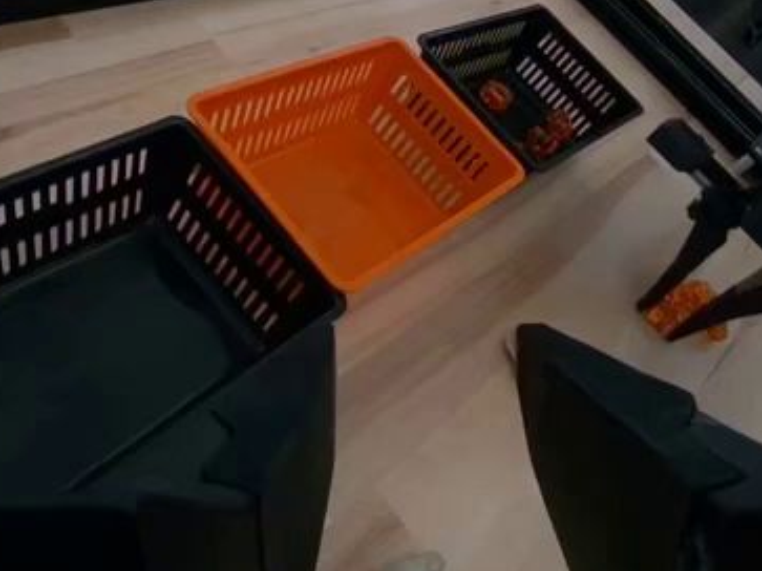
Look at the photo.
Toward the orange basket @ [374, 164] in the image: is the black basket @ [19, 322] moved up or down?
A: down B: up
=> B
The orange basket @ [374, 164] doesn't move. Which way, right or left, does the black basket @ [19, 322] need to travel in the image to reach it?
A: left B: right
=> B
Looking at the black basket @ [19, 322], would the orange basket @ [374, 164] have to come closer to the camera or go farther from it to end up there?
A: closer B: farther
=> A
